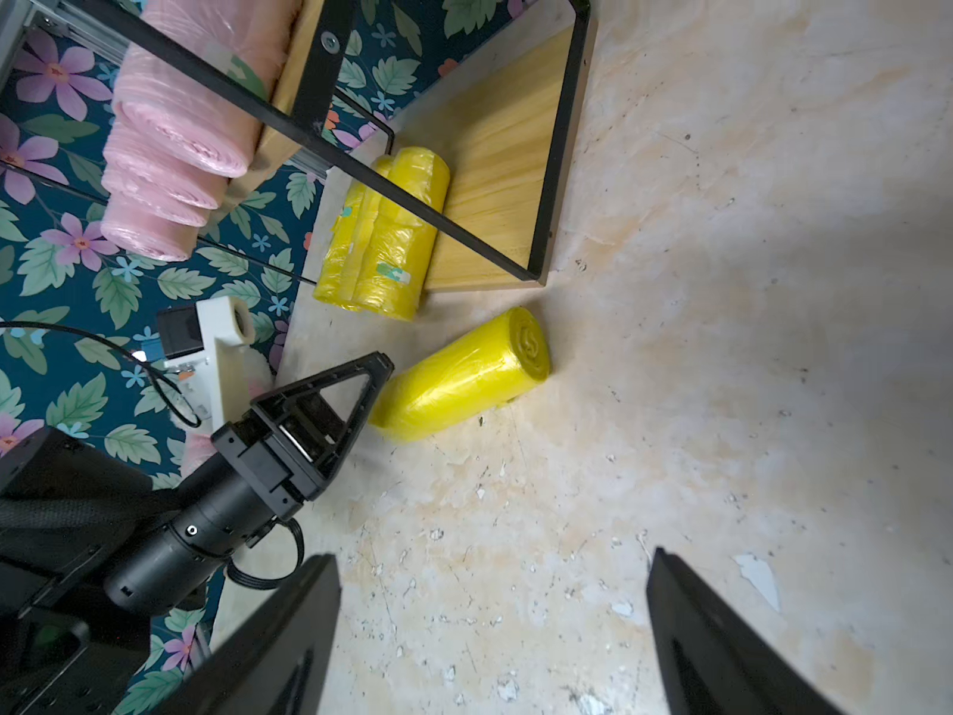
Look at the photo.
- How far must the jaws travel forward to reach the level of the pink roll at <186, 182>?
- About 0.162 meters
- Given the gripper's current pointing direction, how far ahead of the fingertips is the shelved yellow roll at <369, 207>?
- About 0.319 meters
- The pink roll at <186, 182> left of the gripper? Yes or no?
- Yes
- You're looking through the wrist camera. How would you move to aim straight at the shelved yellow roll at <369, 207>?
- Left by 0.106 meters, then up by 0.033 meters
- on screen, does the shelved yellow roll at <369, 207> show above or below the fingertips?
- Above
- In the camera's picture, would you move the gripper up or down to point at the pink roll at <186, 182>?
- Up
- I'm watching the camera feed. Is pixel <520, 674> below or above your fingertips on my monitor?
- Below
